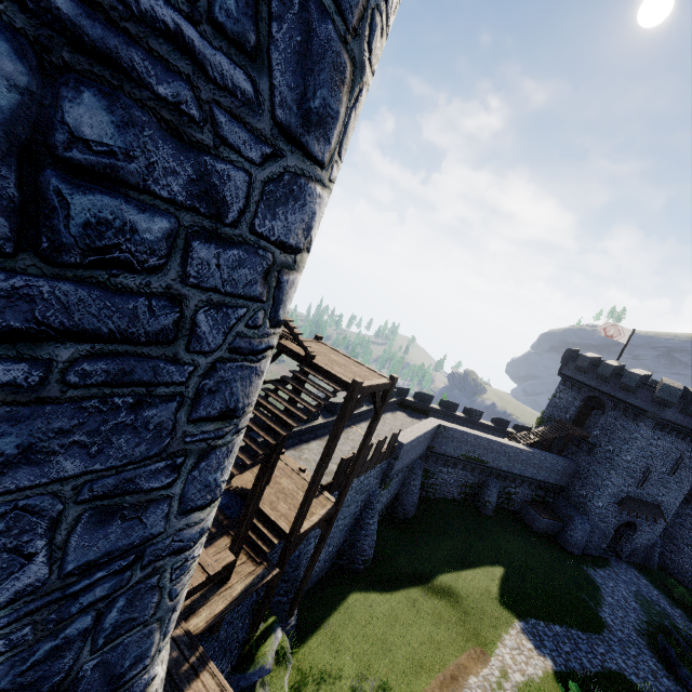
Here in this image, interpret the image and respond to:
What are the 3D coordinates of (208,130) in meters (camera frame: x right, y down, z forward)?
(-0.71, -1.12, 1.79)

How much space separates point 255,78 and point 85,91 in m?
0.86

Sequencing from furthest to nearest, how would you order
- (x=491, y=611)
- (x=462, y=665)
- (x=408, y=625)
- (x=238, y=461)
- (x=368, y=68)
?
(x=491, y=611) → (x=408, y=625) → (x=462, y=665) → (x=238, y=461) → (x=368, y=68)

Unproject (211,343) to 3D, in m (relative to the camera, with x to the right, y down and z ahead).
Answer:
(-0.93, -0.02, 2.39)

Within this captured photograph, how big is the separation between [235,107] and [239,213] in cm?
55

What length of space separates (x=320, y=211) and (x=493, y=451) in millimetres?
33268

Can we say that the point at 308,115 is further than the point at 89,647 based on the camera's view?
No

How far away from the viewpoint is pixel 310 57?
2.09 m

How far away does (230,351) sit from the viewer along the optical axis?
2574mm

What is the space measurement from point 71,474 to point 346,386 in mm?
9061

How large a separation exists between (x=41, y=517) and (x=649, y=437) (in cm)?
4067

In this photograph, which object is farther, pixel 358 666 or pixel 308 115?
pixel 358 666

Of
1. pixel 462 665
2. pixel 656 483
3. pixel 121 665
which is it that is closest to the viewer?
pixel 121 665

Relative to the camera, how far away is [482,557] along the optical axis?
25984mm

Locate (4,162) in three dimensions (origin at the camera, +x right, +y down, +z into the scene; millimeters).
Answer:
(-1258, -676, 1276)

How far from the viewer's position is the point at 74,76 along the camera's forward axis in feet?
4.35

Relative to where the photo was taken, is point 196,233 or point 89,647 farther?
point 89,647

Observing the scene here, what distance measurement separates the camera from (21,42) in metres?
1.19

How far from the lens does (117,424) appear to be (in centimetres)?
208

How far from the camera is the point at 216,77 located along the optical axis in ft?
5.65

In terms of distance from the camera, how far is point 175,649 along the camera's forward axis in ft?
26.6

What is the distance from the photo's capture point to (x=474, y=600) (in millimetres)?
21797

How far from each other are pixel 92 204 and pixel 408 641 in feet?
77.9
